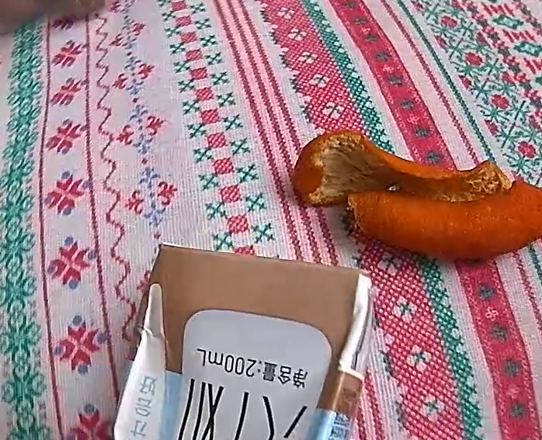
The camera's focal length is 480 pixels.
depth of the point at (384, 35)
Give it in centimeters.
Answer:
18.3 centimeters.
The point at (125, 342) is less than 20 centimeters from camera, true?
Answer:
Yep.
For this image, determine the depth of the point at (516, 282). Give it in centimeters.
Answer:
13.5 centimeters.
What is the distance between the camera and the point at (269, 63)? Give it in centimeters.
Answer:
18.0 centimeters.
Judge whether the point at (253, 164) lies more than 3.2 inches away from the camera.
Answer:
Yep.
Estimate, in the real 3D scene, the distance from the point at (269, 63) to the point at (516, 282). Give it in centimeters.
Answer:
11.7 centimeters.
